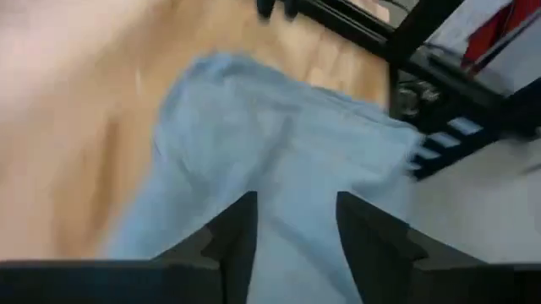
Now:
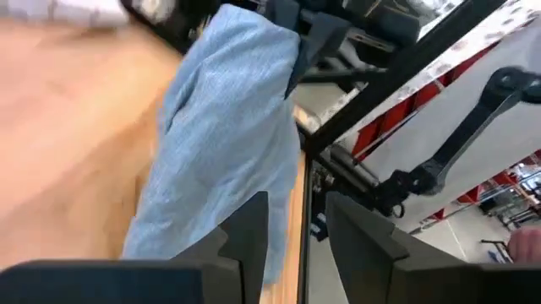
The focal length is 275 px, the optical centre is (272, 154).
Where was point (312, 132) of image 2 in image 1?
[393, 28]
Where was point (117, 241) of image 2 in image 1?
[72, 216]
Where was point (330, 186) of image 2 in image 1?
[432, 105]
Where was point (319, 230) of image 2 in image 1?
[417, 167]
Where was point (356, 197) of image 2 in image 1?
[476, 116]
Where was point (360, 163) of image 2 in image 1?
[480, 66]
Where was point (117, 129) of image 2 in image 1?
[86, 57]
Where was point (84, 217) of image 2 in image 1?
[20, 186]
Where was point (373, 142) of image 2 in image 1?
[491, 47]
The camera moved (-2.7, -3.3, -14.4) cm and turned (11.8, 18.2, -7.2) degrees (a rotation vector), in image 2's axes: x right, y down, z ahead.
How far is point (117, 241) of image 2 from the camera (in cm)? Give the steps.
Same point in image 1: (72, 216)
Lens distortion: small
With the camera's turn undone = (72, 216) rotated by (-11.8, -18.2, 7.2) degrees = (-154, 273)
Shift in x = -154 − 117 = -271 px
Pixels from centre = -154 − 272 = -426 px
Depth = (focal length × move right − pixels from centre × move ahead) ÷ shift = (275 × (-2.7) − (-426) × (-14.4)) ÷ (-271) = (-742.5 − 6134.4) ÷ (-271) = -6876.9 ÷ (-271) = 25.4 cm
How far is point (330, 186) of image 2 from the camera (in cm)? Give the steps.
Same point in image 1: (432, 105)
Lens distortion: small
With the camera's turn undone = (432, 105) rotated by (-11.8, -18.2, 7.2) degrees = (330, 178)
Shift in y = 178 − 186 = -8 px, too small to triangulate
Depth by eye ≈ 65.7 cm
